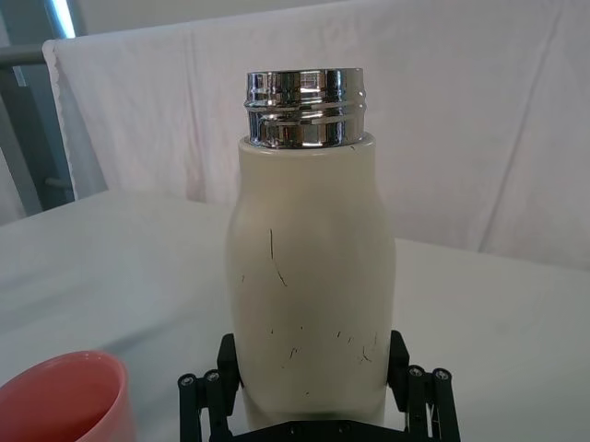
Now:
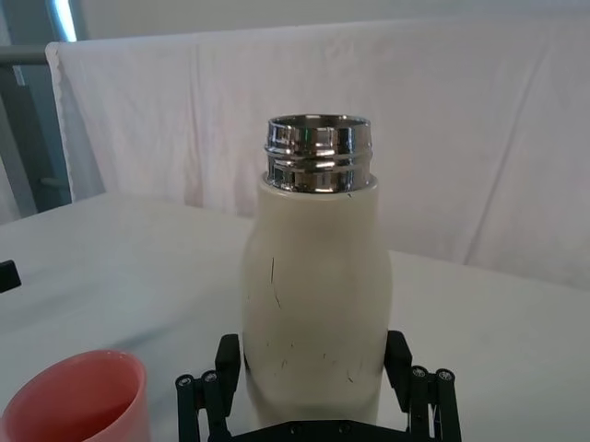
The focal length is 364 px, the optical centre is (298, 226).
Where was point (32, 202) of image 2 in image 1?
[38, 202]
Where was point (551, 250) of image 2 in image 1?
[571, 234]
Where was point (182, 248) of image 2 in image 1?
[181, 243]
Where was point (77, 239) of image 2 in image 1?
[76, 238]
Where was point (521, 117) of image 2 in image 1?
[535, 92]
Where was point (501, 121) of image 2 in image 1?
[514, 97]
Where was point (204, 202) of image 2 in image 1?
[207, 196]
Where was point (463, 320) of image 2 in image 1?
[477, 311]
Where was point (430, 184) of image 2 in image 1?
[438, 169]
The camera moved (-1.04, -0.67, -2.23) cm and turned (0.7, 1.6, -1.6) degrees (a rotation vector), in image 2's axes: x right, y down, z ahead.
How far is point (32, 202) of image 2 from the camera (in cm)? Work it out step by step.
Same point in image 1: (38, 202)
Lens distortion: small
Corrected for the turn = (38, 202) rotated by (-0.7, -1.6, 1.6) degrees = (23, 198)
Disparity in x = 23 − 32 = -9 px, too small to triangulate
Estimated depth ≈ 110.5 cm
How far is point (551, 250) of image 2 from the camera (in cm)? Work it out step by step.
Same point in image 1: (571, 234)
Lens distortion: small
Corrected for the turn = (571, 234) rotated by (-0.7, -1.6, 1.6) degrees = (555, 246)
Disparity in x = 555 − 551 = 4 px, too small to triangulate
Estimated depth ≈ 47.7 cm
